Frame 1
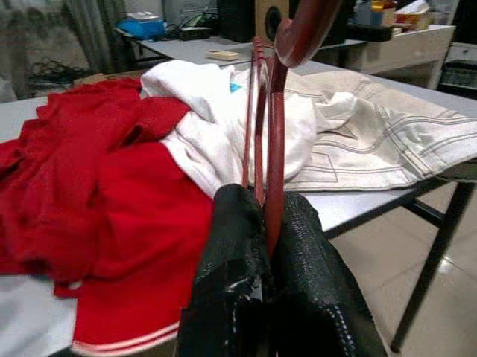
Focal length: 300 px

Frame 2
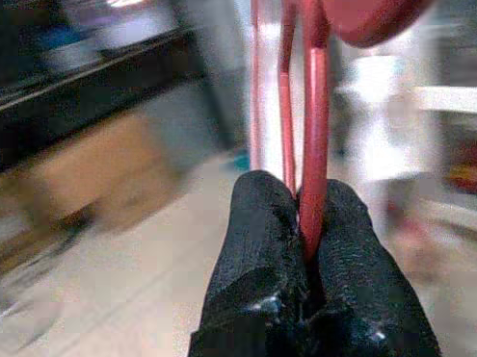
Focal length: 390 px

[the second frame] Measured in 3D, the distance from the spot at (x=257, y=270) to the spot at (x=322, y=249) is 1.4 centimetres.
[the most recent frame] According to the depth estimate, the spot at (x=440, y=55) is 90.9 centimetres from the camera.
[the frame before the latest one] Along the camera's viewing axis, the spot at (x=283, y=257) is 6.4 centimetres out.
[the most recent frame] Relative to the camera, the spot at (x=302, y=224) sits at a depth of 7.2 centimetres.
